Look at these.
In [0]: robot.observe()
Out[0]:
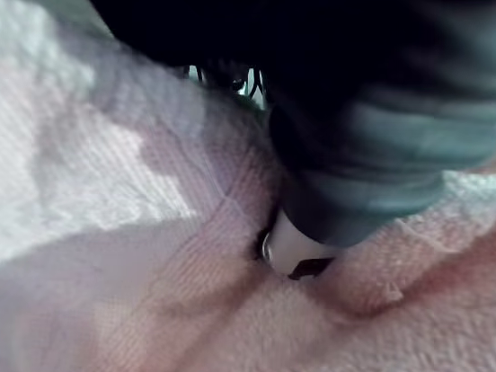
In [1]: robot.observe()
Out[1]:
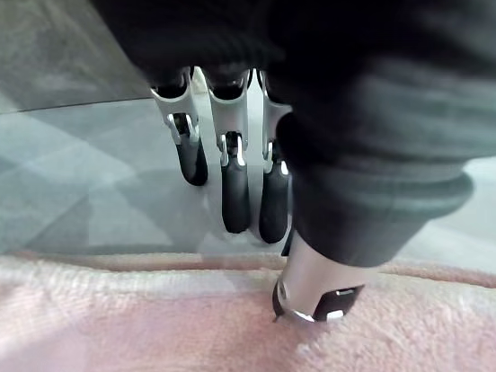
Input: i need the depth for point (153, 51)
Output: 2.9in
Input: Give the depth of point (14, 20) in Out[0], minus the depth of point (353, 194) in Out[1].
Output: 2.4in
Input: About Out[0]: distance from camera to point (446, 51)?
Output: 1.6in
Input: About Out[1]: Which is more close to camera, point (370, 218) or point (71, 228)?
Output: point (370, 218)
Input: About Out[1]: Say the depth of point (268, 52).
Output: 2.4in
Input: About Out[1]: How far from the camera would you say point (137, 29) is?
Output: 2.7in
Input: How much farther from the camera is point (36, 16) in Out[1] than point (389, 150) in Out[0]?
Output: 2.4in
